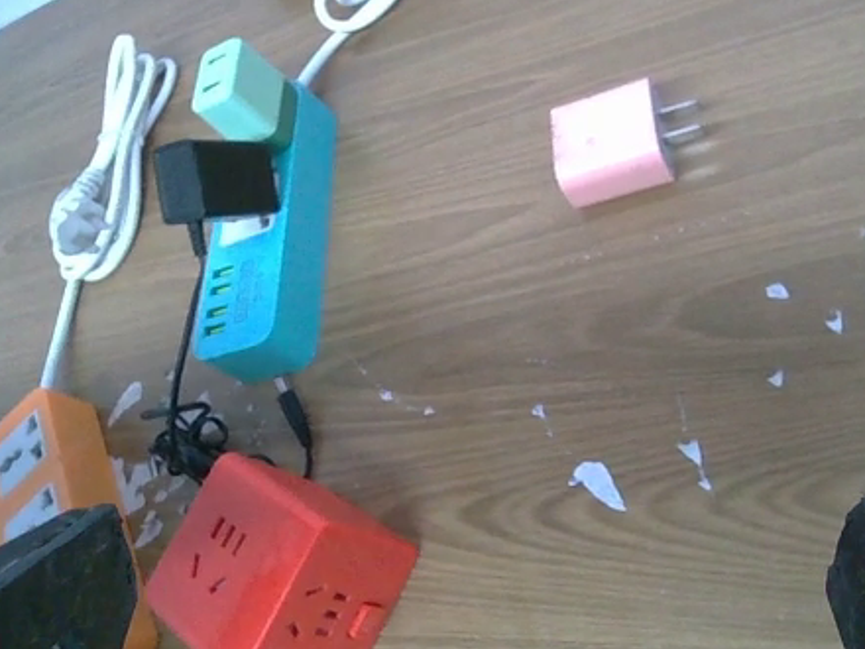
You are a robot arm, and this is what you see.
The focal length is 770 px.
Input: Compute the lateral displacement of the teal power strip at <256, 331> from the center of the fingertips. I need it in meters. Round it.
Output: Looks like 0.10 m left.
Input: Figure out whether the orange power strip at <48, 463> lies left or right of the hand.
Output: The answer is left.
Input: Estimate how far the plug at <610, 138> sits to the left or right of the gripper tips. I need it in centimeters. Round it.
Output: Should be 5 cm right.
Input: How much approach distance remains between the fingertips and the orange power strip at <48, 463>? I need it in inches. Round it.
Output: Around 9 in to go.
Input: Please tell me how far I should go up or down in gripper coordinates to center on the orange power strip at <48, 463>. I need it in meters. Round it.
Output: Shift 0.17 m down.
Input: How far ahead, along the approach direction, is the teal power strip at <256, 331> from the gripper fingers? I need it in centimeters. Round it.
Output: Roughly 23 cm ahead of the tips.
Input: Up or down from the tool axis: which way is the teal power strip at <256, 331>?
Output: It's down in the gripper's frame.
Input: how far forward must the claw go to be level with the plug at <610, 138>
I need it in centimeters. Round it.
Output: Looks like 22 cm.
